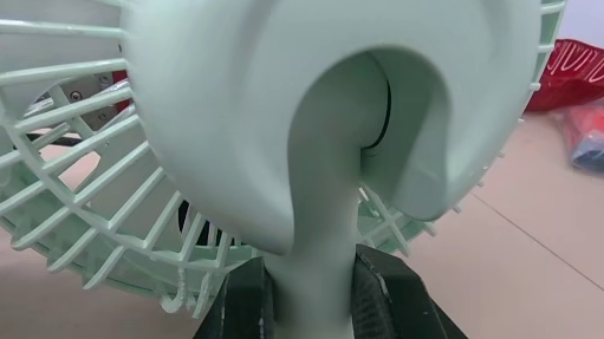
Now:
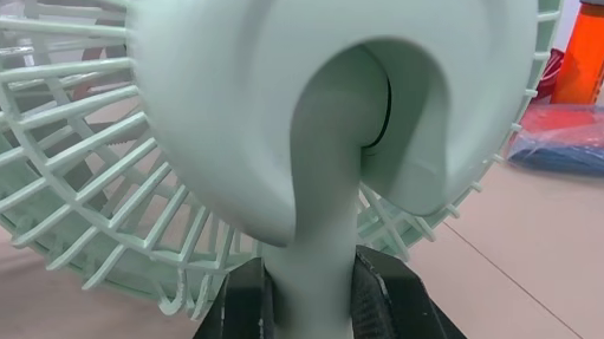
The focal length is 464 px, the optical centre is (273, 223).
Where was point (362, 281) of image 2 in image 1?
on the gripper
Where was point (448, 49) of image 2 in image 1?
moved
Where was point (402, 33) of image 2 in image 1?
moved
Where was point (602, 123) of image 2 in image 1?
out of view
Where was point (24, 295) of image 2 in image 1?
[79, 291]
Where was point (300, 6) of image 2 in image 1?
moved
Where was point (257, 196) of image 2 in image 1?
moved
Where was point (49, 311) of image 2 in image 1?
[108, 308]
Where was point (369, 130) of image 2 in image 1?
on the gripper
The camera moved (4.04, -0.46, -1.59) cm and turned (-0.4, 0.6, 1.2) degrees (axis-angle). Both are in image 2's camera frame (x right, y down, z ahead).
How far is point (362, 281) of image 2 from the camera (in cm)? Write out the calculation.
Same point in image 1: it moves with the camera, so can't triangulate
Estimated depth: about 8.0 cm
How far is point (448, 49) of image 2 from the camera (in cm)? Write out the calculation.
Same point in image 1: it moved, so can't triangulate
Estimated depth: about 5.7 cm
